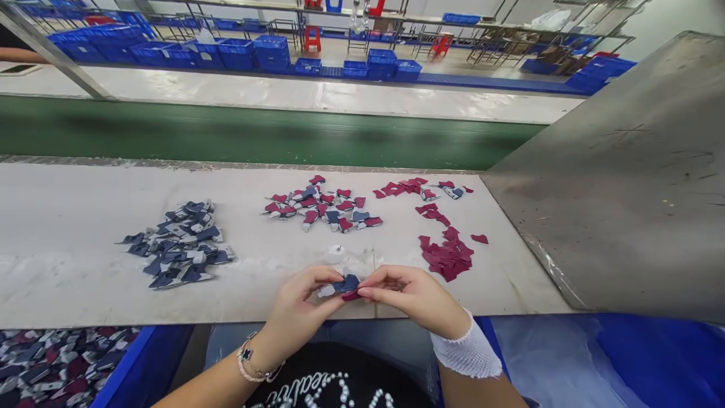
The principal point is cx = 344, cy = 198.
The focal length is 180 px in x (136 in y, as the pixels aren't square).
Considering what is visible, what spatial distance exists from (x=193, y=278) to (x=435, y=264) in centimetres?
42.9

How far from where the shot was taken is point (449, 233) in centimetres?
38.7

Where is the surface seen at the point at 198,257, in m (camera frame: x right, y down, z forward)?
(-0.249, 0.133, 0.303)

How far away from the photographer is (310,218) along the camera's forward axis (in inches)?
14.85

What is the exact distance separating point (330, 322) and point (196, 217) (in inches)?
17.61

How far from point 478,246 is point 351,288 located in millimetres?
306

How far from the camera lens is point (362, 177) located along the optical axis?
0.476 metres

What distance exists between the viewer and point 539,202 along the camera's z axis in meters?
0.365

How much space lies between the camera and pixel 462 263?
13.61 inches

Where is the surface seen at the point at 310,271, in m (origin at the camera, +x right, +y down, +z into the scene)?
(-0.043, 0.125, 0.231)

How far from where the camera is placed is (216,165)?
0.475 metres

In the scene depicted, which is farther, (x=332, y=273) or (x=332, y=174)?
(x=332, y=174)

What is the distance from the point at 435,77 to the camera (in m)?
3.150

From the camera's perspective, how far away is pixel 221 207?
391mm

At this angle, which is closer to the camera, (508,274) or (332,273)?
(332,273)

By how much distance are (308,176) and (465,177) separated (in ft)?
1.445

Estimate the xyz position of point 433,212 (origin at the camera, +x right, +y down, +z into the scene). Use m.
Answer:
(0.214, 0.042, 0.420)

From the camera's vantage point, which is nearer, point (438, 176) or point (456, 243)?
point (456, 243)

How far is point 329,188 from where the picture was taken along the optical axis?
0.440 meters

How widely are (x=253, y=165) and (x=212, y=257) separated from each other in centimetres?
30.7

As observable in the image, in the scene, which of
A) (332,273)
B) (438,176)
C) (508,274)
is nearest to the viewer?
(332,273)

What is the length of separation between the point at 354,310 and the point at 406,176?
41.1 centimetres

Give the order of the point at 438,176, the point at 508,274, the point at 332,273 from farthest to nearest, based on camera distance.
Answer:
the point at 438,176, the point at 508,274, the point at 332,273
